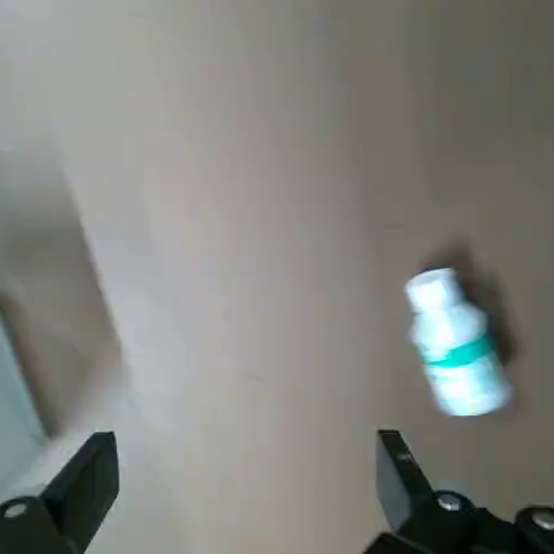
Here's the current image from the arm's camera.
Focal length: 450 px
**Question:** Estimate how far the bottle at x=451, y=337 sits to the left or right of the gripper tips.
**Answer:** Right by 12.7 centimeters.

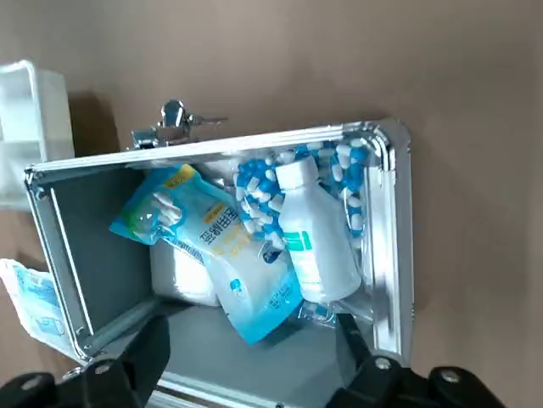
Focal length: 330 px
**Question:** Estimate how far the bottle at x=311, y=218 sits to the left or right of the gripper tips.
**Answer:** Right by 3.4 centimeters.

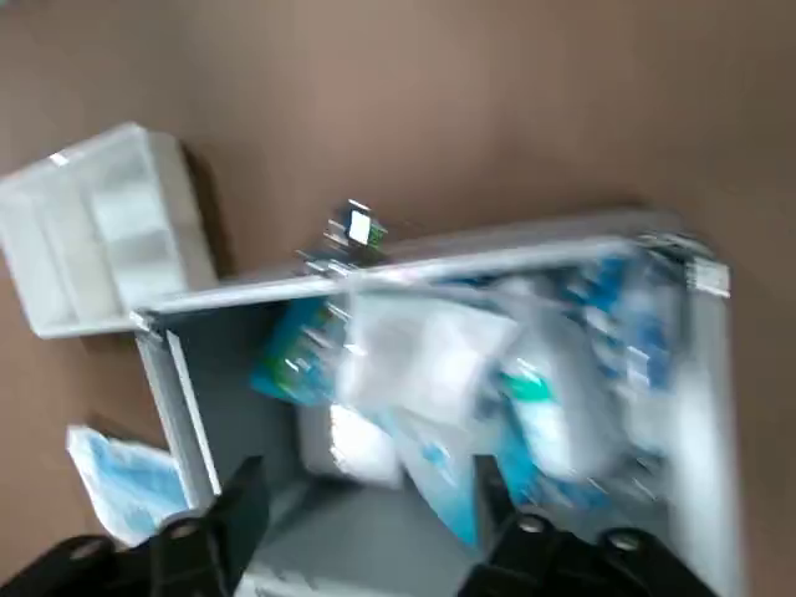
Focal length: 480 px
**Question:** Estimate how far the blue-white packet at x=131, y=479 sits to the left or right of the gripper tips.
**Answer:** Left by 26.5 centimeters.

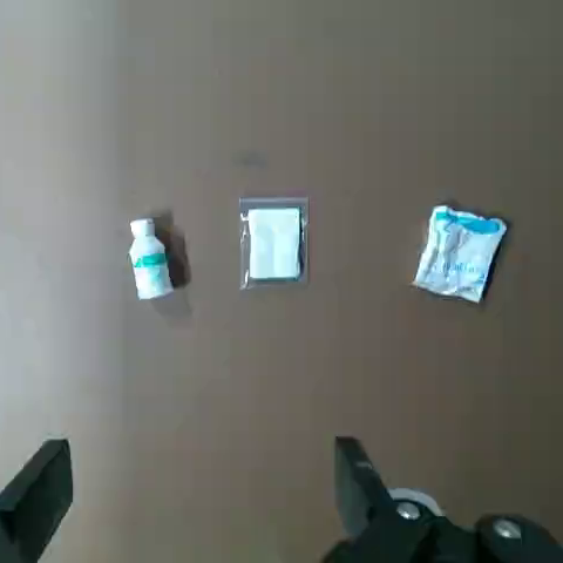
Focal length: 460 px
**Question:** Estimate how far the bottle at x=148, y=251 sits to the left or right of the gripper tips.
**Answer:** Left by 9.7 centimeters.

